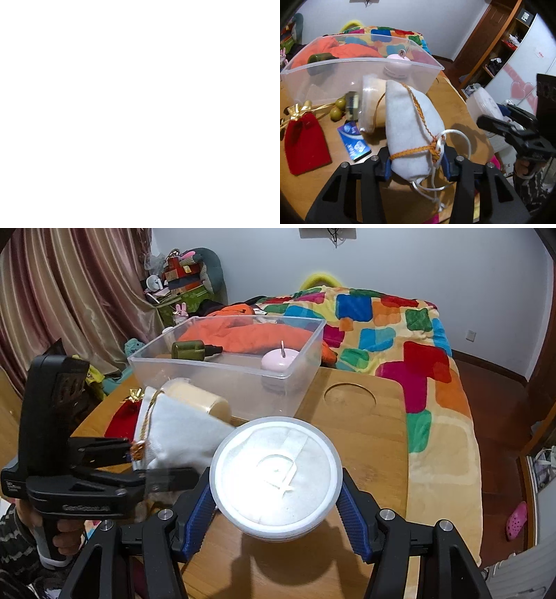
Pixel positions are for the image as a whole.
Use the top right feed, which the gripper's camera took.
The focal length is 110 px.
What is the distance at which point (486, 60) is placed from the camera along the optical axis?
1050 mm

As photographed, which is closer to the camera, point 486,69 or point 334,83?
point 334,83

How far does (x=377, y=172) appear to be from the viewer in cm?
6.4

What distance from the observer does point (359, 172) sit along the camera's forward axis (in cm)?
6.0

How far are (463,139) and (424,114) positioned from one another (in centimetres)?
12.9

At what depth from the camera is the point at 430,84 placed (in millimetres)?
179

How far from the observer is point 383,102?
9.4 centimetres

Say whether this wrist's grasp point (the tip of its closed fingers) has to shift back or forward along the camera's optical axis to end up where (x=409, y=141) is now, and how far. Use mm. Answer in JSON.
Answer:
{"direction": "back", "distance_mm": 45}

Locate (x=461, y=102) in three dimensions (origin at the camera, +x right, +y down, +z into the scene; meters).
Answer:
(0.118, -0.023, 0.269)

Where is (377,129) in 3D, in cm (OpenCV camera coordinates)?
(-5.4, 2.4, 13.2)

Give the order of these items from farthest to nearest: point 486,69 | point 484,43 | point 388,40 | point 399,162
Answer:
point 484,43 → point 486,69 → point 388,40 → point 399,162

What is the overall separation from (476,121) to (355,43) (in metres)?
0.290

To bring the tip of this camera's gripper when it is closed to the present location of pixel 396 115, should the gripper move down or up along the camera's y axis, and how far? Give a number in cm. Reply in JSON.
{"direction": "up", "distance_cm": 3.1}

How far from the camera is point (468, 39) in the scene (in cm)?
168.7

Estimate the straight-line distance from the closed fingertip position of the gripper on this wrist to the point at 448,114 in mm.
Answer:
107

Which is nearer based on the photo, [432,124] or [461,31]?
[432,124]

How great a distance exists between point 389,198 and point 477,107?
0.480 feet

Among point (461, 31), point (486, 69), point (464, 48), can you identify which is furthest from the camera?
point (464, 48)

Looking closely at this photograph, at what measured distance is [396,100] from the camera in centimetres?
8.6

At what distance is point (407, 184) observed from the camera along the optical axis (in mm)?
101

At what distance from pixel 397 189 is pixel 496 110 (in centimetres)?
16.2

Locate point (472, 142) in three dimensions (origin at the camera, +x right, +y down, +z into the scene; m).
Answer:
(0.109, 0.064, 0.188)

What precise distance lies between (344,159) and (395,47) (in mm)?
270

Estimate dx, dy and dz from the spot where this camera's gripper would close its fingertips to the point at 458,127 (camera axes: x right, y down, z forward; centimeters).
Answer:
(8.1, -0.3, 7.0)

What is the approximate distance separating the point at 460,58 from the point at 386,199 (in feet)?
8.259

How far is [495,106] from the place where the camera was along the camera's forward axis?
0.415 feet

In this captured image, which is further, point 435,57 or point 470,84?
point 435,57
